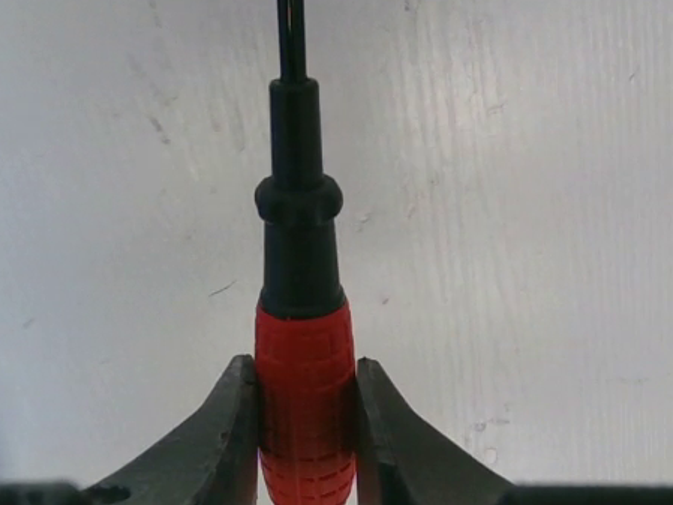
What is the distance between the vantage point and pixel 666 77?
0.779 ft

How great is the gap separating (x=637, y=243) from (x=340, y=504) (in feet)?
0.58

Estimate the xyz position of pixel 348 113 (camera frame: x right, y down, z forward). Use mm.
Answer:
(4, -51, 241)

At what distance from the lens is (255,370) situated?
12.9cm

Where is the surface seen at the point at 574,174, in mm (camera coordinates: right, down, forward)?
(90, -29, 250)

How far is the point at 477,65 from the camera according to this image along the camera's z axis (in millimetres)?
236

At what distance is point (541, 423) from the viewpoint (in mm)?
291

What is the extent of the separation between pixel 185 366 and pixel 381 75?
0.15 meters

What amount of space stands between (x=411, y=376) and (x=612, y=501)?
9.93 inches

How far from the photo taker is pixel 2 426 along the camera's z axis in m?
0.29

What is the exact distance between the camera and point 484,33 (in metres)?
0.23

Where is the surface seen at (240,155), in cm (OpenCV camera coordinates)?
(-3.6, -3.6, 24.7)

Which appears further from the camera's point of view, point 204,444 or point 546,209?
point 546,209

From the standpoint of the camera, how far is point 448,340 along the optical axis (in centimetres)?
27.5

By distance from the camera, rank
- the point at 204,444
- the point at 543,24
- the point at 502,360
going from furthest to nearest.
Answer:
1. the point at 502,360
2. the point at 543,24
3. the point at 204,444

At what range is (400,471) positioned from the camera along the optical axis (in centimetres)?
8.2

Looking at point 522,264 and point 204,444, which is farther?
point 522,264

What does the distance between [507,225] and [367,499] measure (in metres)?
0.17

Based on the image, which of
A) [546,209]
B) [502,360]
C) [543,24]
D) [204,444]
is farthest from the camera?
[502,360]

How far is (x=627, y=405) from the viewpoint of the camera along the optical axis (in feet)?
0.94

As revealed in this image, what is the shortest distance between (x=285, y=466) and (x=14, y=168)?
178 millimetres

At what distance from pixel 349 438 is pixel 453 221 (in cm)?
13.7

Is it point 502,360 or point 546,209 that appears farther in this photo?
point 502,360
